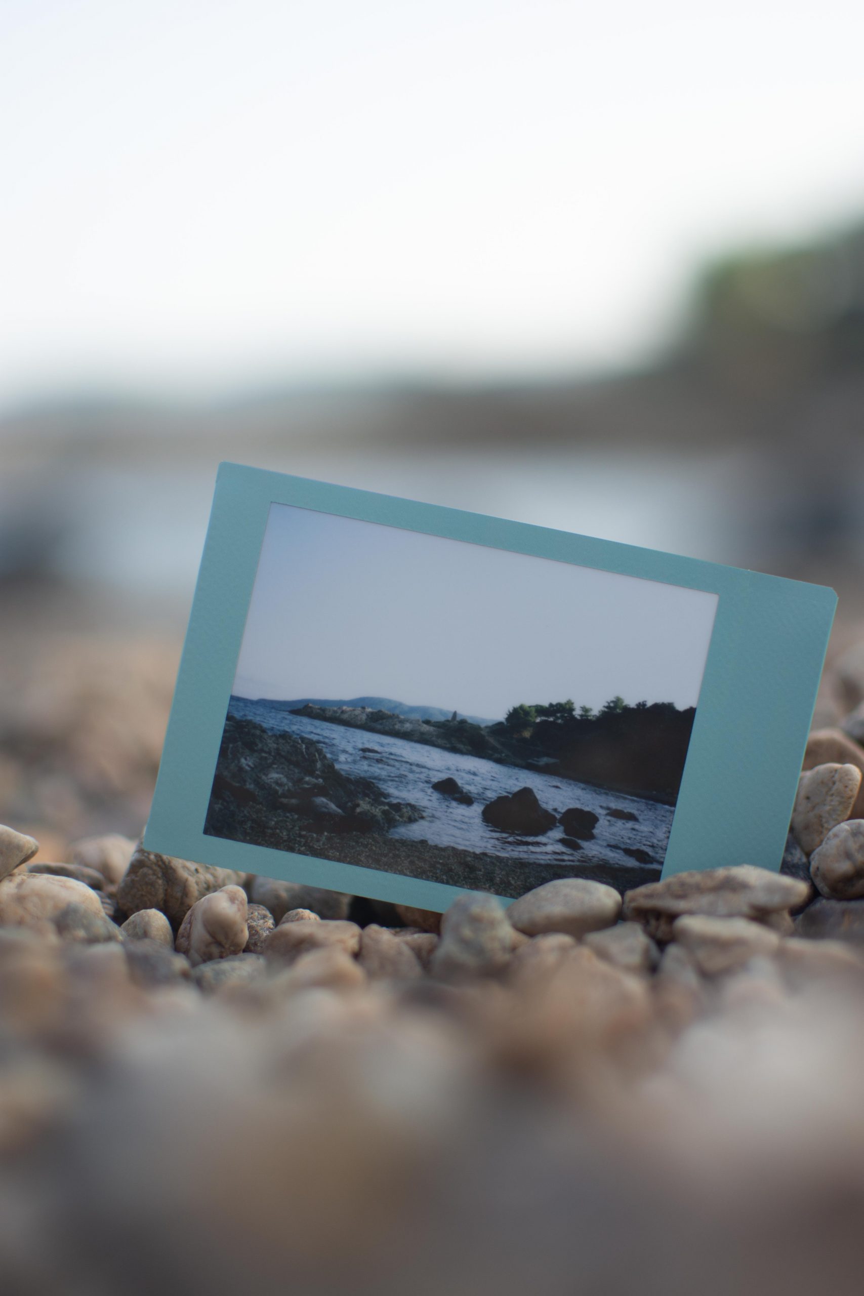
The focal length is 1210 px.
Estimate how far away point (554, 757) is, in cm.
16.5
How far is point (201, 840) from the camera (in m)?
0.165
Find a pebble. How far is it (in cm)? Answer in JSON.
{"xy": [712, 897], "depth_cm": 14.6}
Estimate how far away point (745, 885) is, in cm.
14.6
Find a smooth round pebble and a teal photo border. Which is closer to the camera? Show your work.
Smooth round pebble: at (565, 907), depth ≈ 14.7 cm
Teal photo border: at (719, 739), depth ≈ 16.8 cm
Compare the depths: 14.7 < 16.8
Closer: smooth round pebble
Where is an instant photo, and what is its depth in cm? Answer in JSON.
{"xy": [476, 702], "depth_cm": 16.5}
